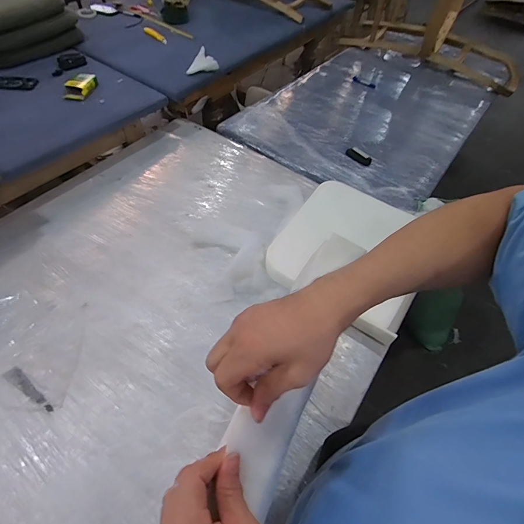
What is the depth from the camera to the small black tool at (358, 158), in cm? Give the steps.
Opposite edges: (347, 149), (370, 164)
Real span across the line of sight ≈ 11.3 cm
Span in the image = sqrt((370 - 347)^2 + (164 - 149)^2) = 27 px
Focal length ≈ 330 px
Distance from the camera = focal length * real span / span in the image = 330 * 11.3 / 27 = 138.1 cm
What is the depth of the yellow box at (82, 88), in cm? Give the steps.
Opposite edges: (64, 85), (97, 85)
Real span across the line of sight ≈ 13.2 cm
Span in the image = 97 - 64 = 33 px
Distance from the camera = focal length * real span / span in the image = 330 * 13.2 / 33 = 132.0 cm
